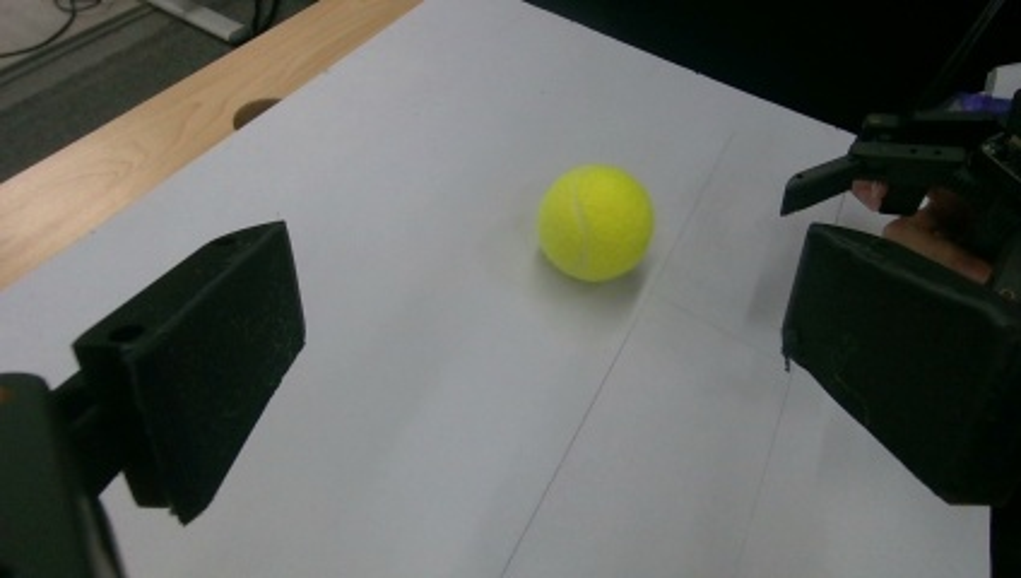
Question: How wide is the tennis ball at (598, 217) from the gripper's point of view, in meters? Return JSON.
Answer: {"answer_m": 0.064}

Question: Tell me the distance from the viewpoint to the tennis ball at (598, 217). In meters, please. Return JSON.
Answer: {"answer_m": 0.275}

